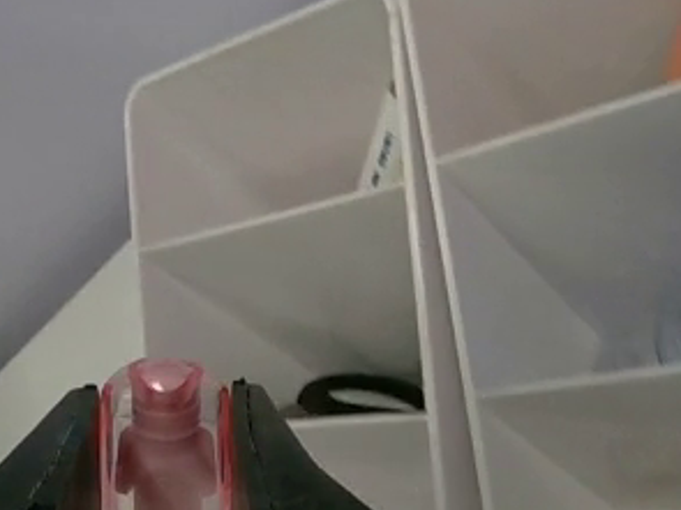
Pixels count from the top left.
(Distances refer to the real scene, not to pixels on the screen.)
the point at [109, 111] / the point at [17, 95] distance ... 0.050 metres
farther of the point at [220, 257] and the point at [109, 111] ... the point at [109, 111]
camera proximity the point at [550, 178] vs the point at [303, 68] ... the point at [550, 178]
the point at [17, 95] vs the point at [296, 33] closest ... the point at [296, 33]
